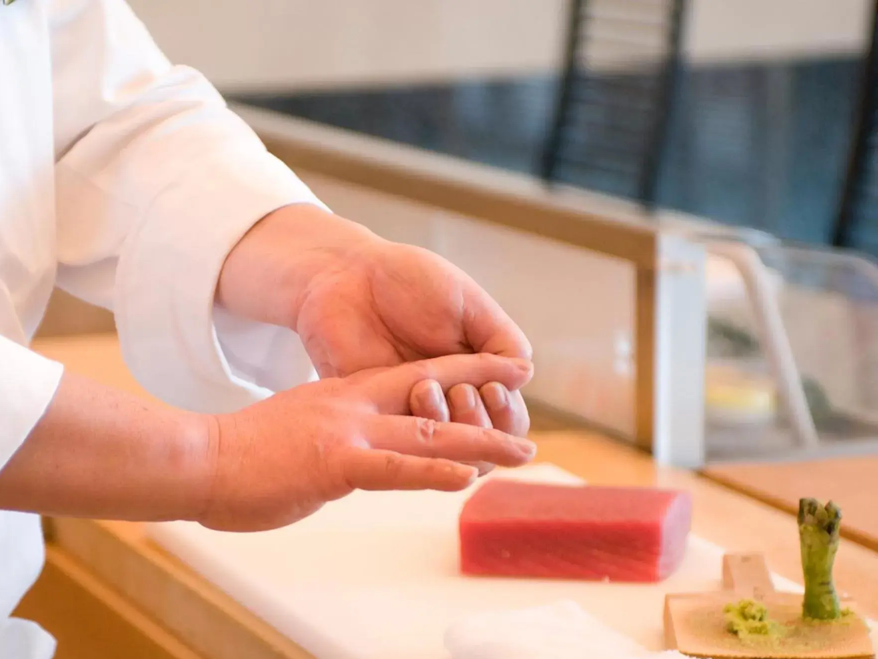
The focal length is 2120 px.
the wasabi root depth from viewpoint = 4.1 feet
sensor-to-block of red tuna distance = 4.7 feet
